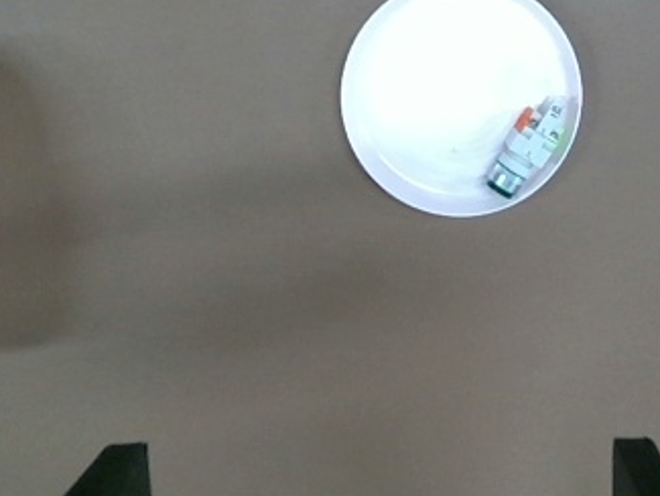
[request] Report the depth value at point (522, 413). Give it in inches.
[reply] Point (522, 413) sits 26.2 inches from the camera.
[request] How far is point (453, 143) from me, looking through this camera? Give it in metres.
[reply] Point (453, 143) is at a depth of 0.610 metres.
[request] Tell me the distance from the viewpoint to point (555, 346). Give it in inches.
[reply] Relative to the camera, point (555, 346) sits at a depth of 25.4 inches.
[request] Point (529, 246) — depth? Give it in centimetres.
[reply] Seen from the camera, point (529, 246) lies at a depth of 62.7 centimetres.
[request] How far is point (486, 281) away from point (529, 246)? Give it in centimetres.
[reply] Point (486, 281) and point (529, 246) sit about 4.5 centimetres from each other.
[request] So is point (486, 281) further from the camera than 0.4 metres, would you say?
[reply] Yes.
